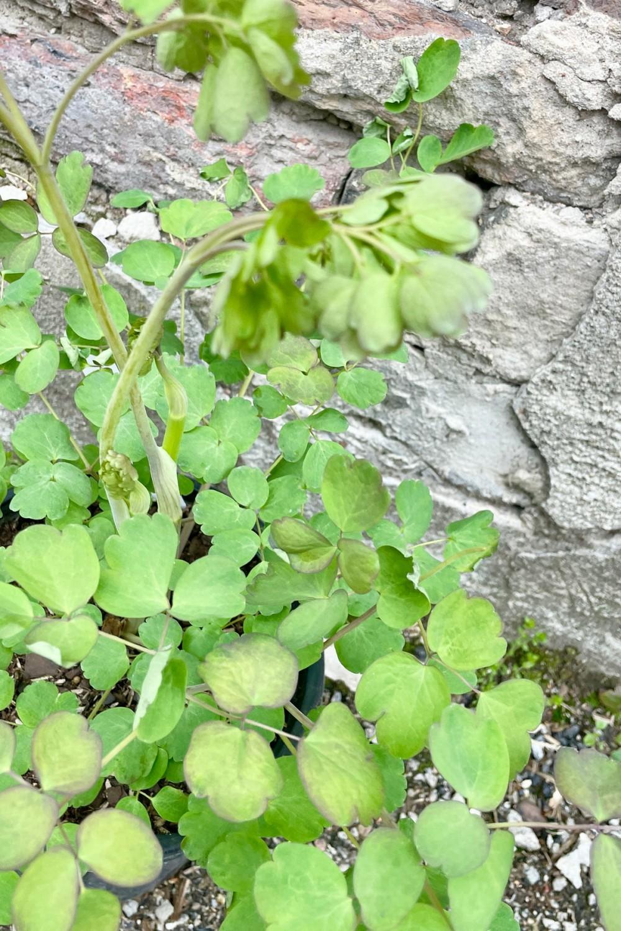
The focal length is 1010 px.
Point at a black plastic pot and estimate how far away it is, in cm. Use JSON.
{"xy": [173, 841], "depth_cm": 59.7}
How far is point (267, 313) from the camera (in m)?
0.369
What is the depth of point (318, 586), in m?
0.519
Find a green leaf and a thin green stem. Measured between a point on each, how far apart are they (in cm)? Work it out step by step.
Green leaf: pixel (339, 768), depth: about 45.6 cm
Thin green stem: pixel (161, 312), depth: about 42.8 cm
Offset in the image plane: about 21.5 cm
Depth offset = 45.6 - 42.8 = 2.8 cm
Total distance = sqrt(offset in the image plane^2 + depth offset^2) = sqrt(21.5^2 + 2.8^2) = 21.7 cm
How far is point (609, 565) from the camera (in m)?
0.840
